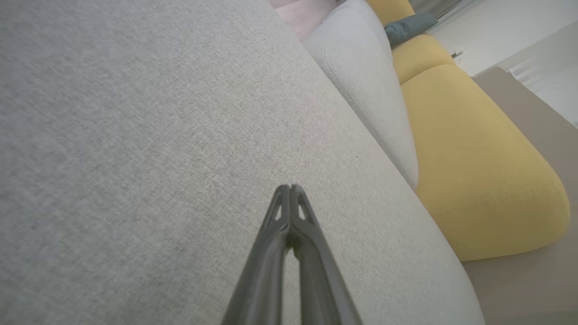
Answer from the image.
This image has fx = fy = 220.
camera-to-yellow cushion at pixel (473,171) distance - 67.8 centimeters
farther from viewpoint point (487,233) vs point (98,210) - point (487,233)
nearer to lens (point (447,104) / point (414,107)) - point (447,104)
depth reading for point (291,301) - 14.9 centimeters
